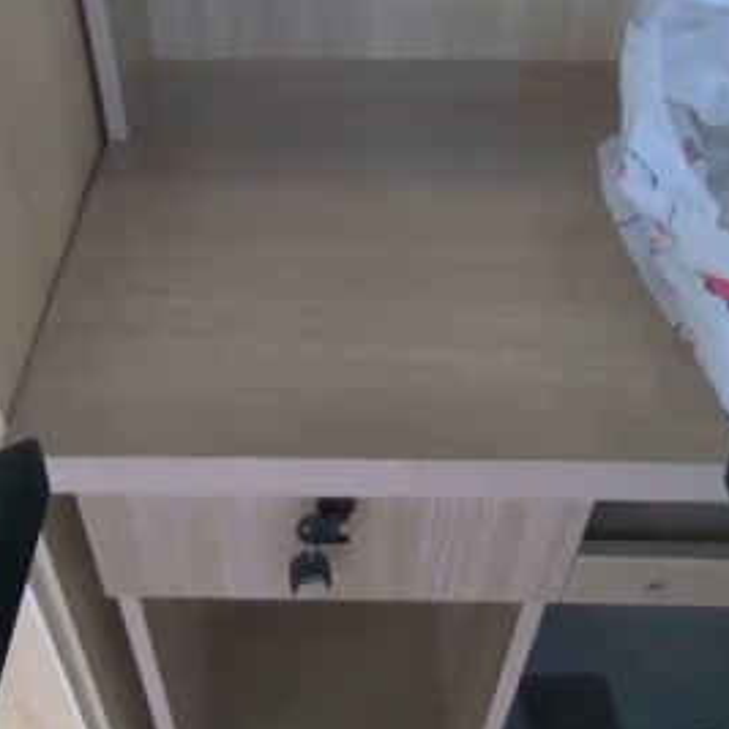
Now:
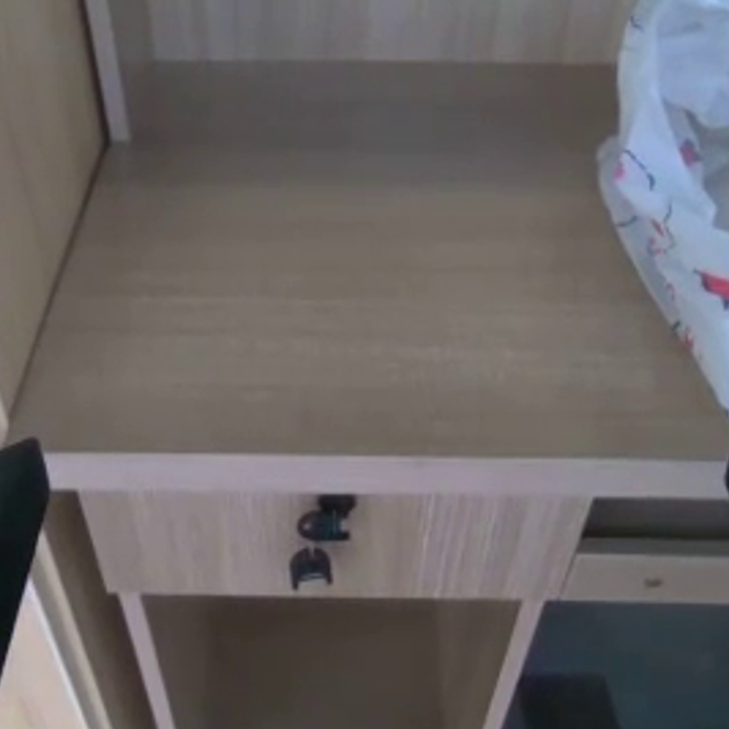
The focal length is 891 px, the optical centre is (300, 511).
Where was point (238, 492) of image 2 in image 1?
[238, 496]
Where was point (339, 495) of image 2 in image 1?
[339, 498]
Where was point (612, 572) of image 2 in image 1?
[614, 574]
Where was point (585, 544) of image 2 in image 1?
[586, 547]
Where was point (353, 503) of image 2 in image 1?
[353, 507]
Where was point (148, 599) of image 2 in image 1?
[148, 602]
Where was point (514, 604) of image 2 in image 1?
[515, 607]
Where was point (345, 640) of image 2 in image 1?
[345, 640]
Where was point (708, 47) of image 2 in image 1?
[711, 45]
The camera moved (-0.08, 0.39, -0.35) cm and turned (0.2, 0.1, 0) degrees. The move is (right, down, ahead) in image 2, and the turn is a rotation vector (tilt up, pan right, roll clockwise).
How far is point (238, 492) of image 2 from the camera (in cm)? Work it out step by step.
In image 1: (238, 496)
Lens distortion: small
Corrected for the turn = (238, 496) rotated by (-0.2, -0.1, 0) degrees = (236, 499)
Parallax in y = 499 - 492 = 7 px, too small to triangulate
Depth: about 48.8 cm
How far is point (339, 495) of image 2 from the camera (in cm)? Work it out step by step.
In image 1: (339, 498)
Lens distortion: small
Corrected for the turn = (339, 498) rotated by (-0.2, -0.1, 0) degrees = (337, 501)
Parallax in y = 501 - 495 = 6 px, too small to triangulate
Depth: about 48.8 cm
